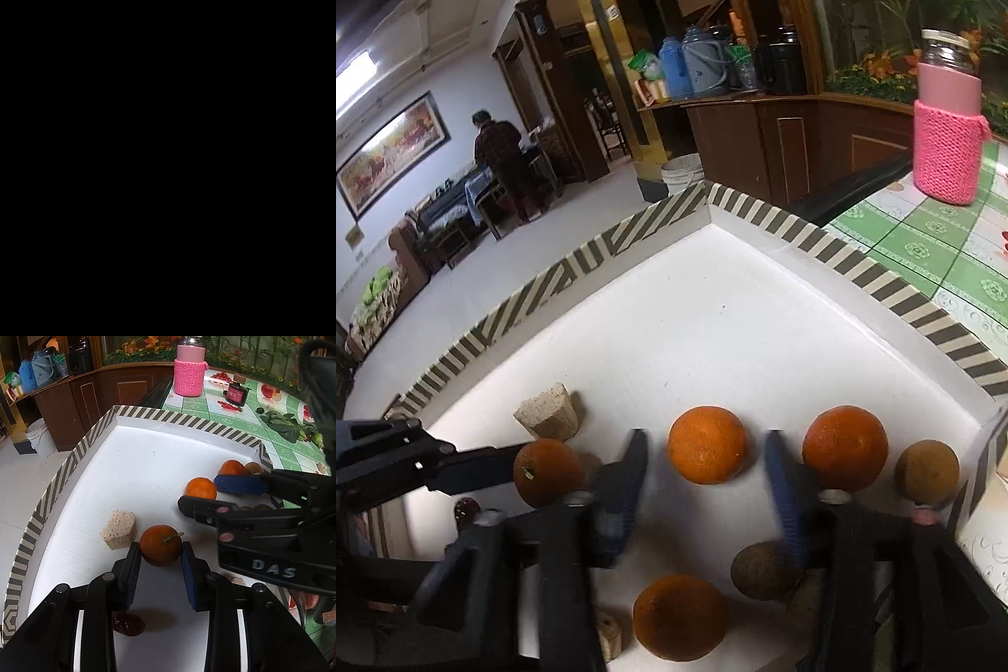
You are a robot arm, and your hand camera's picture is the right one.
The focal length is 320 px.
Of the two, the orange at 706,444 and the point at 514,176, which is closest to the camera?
The orange at 706,444.
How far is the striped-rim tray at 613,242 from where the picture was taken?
195mm.
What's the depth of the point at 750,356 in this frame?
152mm.
